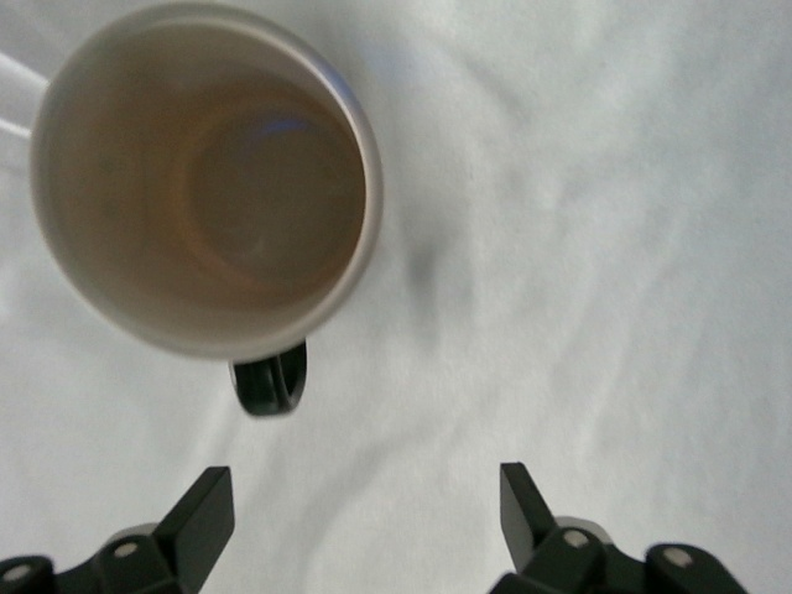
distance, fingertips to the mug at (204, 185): 14 cm
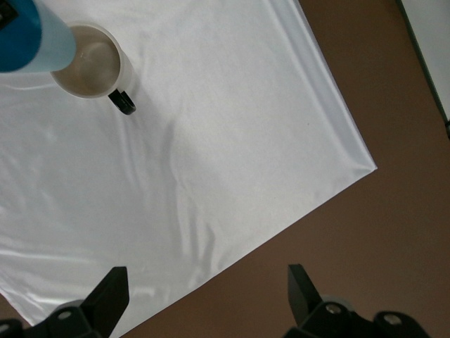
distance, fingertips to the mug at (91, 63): 39 cm
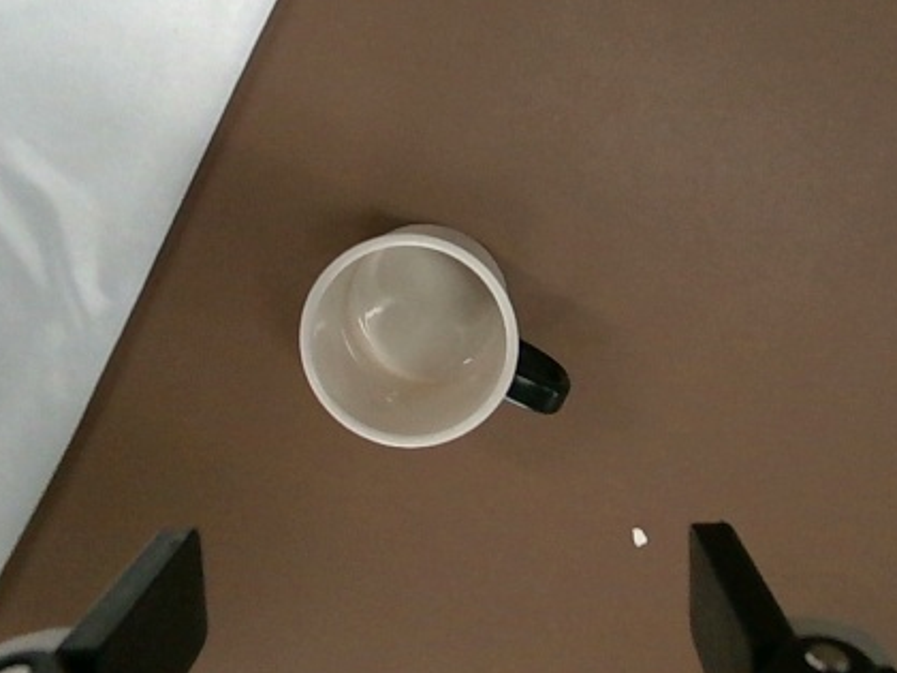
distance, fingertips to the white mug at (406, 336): 28 cm
